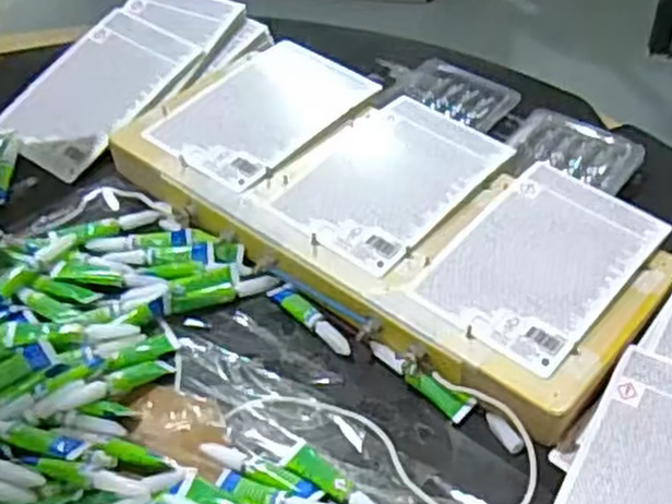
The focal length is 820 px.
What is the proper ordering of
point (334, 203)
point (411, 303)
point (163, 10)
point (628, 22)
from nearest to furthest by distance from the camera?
point (411, 303) < point (334, 203) < point (163, 10) < point (628, 22)

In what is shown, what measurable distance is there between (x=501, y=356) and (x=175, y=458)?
0.686 feet

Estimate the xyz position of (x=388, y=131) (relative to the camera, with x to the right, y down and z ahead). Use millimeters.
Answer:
(43, -95, 663)

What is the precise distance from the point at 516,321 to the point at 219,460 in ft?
0.674

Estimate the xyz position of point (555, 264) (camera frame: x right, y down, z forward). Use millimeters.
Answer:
(150, 9, 547)

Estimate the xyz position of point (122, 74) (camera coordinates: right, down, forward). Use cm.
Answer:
(-18.2, -15.2, 74.7)

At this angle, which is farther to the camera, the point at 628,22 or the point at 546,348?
the point at 628,22

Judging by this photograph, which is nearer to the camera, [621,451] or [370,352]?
[621,451]

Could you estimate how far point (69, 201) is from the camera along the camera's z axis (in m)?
0.680

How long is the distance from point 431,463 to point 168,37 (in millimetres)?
464

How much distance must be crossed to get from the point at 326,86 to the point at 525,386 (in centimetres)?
33.3

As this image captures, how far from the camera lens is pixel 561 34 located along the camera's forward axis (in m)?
2.225

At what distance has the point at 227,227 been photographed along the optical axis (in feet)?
2.025

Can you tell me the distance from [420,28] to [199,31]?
63.65 inches

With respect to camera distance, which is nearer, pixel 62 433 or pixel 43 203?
pixel 62 433

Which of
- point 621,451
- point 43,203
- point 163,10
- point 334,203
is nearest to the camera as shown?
point 621,451

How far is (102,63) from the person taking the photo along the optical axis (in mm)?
759

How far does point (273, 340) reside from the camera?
57.3 centimetres

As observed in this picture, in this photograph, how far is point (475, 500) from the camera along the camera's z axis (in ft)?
1.546

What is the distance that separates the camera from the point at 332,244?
22.75 inches

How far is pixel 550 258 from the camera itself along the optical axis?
55.1 centimetres

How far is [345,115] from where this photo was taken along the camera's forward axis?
2.234ft

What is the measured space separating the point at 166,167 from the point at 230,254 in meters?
0.092
